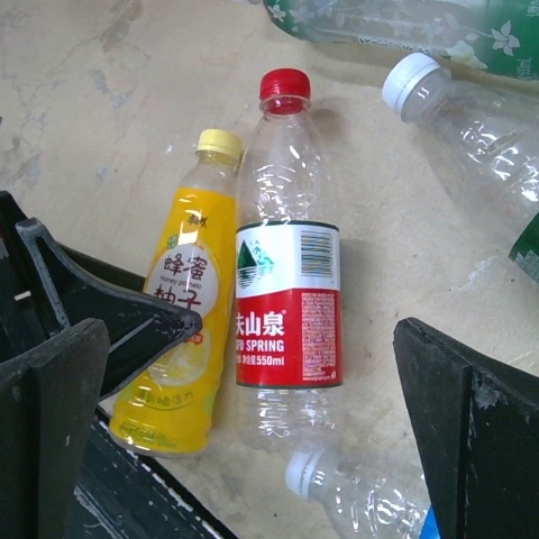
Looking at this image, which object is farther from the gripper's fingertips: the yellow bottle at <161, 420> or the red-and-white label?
The yellow bottle.
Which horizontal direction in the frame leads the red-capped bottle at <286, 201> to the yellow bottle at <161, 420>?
Left.
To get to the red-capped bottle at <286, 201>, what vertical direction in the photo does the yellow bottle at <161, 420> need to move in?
Up.
